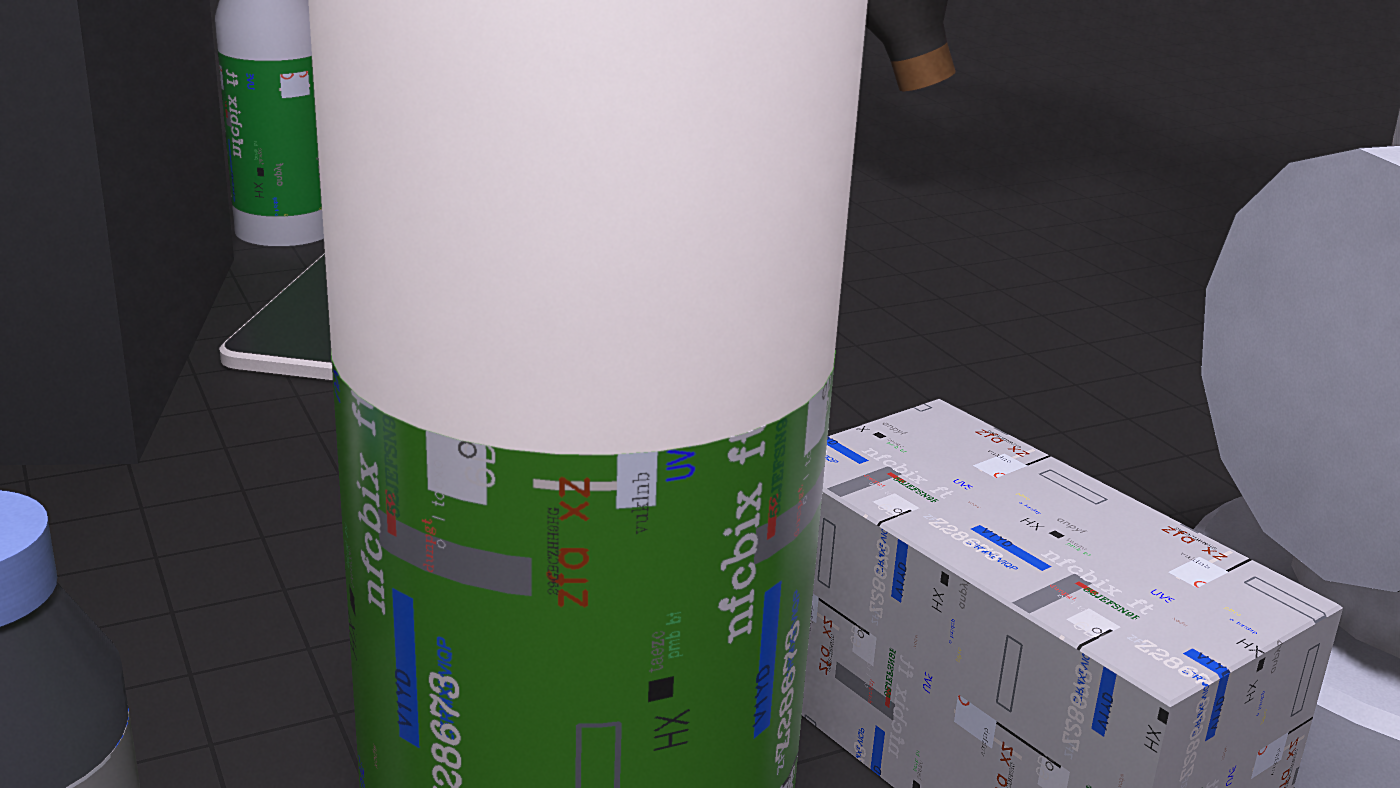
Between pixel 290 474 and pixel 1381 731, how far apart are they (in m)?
0.35

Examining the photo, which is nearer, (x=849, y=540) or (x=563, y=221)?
(x=563, y=221)

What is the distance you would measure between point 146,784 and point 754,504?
0.22 m

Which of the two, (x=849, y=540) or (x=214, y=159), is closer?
(x=849, y=540)

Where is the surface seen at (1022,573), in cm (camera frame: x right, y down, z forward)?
(7.6, 4.2, 35.8)

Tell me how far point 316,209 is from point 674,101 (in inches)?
21.98

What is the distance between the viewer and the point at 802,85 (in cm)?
21.9

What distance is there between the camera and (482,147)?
8.26 inches

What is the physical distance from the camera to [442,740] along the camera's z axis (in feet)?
0.85

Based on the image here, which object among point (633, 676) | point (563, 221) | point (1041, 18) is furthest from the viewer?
point (1041, 18)

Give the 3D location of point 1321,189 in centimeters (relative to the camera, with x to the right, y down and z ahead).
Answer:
(15.4, -5.1, 37.7)

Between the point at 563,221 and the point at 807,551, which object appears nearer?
the point at 563,221

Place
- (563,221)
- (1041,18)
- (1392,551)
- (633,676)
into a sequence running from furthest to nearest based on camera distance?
(1041,18), (1392,551), (633,676), (563,221)

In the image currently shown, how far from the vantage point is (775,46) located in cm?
21.2

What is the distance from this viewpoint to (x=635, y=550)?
0.780ft

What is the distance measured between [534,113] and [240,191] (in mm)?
557

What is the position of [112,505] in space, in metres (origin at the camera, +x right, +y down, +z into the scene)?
(-0.197, 0.037, 0.508)

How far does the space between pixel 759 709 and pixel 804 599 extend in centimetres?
2.1

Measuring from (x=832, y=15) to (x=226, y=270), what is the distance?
0.53 m

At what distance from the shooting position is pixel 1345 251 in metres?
0.37

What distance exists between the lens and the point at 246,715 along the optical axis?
41.2 cm

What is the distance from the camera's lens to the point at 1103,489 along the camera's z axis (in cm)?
39.7

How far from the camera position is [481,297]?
220mm
